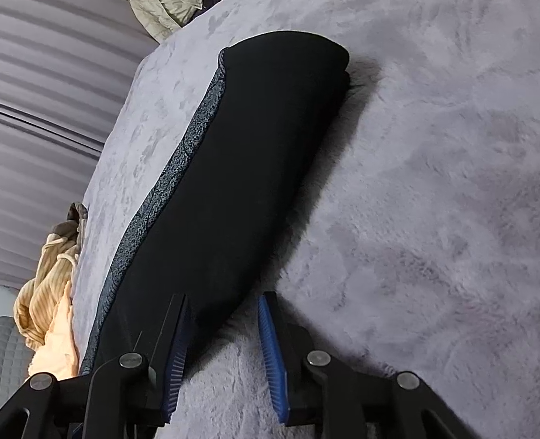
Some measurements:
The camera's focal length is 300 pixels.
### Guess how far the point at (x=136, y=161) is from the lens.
16.9 inches

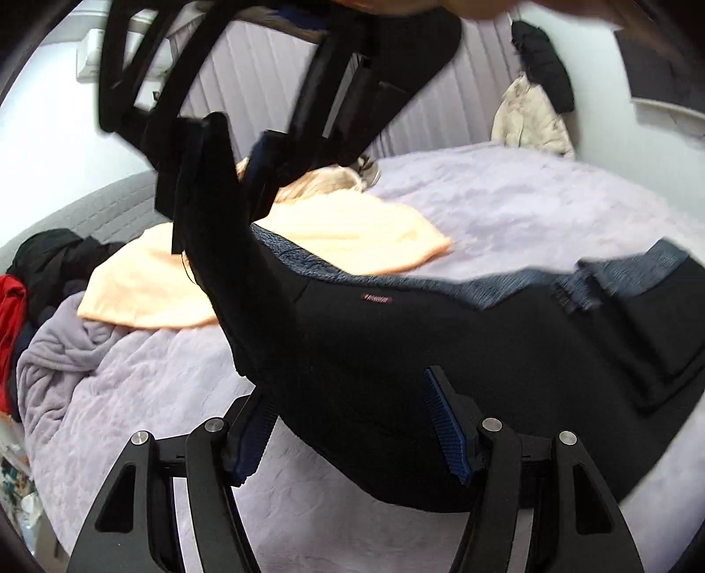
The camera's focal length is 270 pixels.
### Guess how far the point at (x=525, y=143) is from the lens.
53.7 inches

